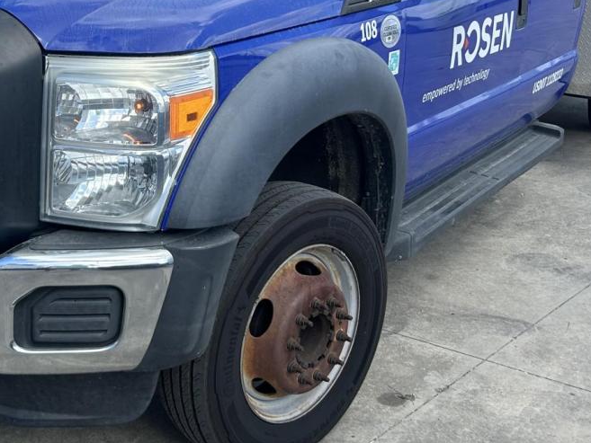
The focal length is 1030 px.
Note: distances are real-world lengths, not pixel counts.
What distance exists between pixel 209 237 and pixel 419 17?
4.55ft

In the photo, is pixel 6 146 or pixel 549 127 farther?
pixel 549 127

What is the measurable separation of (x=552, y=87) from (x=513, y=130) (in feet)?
1.72

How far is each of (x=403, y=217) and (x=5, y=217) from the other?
191 cm

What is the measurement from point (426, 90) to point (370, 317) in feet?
3.02

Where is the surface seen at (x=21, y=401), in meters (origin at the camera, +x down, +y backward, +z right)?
(0.44, -2.50, -0.67)

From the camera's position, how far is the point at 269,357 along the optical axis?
9.41 feet

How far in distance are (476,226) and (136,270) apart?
3.22 meters

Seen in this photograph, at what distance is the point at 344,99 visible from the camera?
2.90 meters

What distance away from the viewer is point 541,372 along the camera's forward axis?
372 centimetres

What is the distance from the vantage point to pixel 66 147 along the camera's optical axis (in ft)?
7.56

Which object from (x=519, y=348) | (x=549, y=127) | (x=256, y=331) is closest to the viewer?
(x=256, y=331)

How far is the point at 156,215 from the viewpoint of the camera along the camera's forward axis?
2.36 metres

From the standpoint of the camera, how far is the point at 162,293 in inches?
92.9

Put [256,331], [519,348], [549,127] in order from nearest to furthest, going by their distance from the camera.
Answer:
[256,331] < [519,348] < [549,127]

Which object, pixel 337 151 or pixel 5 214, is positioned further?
pixel 337 151

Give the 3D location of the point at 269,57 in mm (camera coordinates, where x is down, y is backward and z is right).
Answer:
(-423, -2629, -67)

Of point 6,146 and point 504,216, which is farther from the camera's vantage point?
point 504,216

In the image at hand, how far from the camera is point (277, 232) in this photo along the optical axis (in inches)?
104

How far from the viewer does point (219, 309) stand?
256cm

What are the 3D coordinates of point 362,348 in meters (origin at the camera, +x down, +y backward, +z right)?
(0.38, -3.17, 0.19)

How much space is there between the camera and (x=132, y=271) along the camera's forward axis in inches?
90.9

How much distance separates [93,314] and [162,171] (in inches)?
14.3
